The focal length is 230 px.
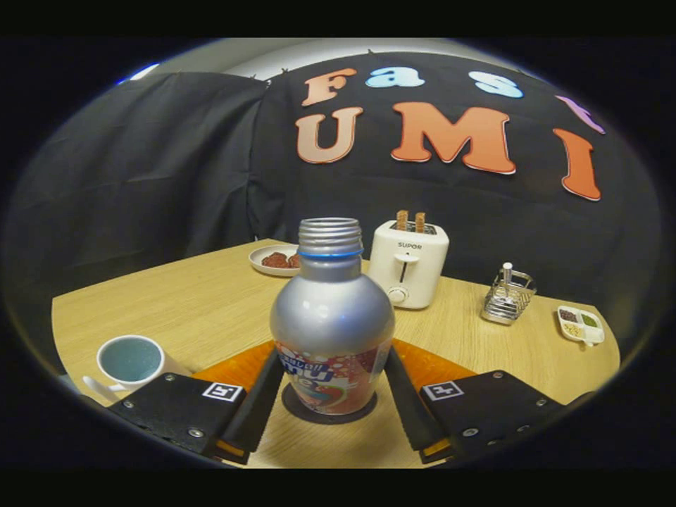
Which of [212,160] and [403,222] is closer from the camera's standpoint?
[403,222]

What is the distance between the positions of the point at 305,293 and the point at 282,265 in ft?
1.30

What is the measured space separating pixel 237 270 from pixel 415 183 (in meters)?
0.50

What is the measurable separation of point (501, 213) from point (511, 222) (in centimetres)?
3.8

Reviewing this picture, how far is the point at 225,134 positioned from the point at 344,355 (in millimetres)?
886

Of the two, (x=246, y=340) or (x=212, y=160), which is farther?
(x=212, y=160)

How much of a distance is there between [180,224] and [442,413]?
0.81 meters

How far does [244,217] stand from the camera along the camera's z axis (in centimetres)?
80.9

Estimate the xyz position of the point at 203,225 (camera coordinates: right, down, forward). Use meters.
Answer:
(-0.462, -0.116, 0.699)

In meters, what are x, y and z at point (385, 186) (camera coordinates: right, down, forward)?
(0.130, -0.209, 0.599)

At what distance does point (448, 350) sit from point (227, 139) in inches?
36.49

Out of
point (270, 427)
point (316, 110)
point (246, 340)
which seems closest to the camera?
point (270, 427)

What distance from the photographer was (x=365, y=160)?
60.2 cm

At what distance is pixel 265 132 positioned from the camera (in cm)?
72.4

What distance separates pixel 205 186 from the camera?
663 millimetres

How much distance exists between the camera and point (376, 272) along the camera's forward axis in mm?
380

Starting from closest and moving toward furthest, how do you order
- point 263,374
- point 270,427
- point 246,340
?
point 263,374
point 270,427
point 246,340

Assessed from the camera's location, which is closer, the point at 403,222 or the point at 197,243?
the point at 403,222

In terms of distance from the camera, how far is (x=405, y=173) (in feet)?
1.85

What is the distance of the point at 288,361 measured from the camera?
0.343 feet

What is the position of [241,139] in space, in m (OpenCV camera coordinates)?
(-0.356, -0.498, 0.718)

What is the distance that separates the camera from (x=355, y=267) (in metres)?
0.10

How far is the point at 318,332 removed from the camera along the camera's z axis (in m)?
0.09
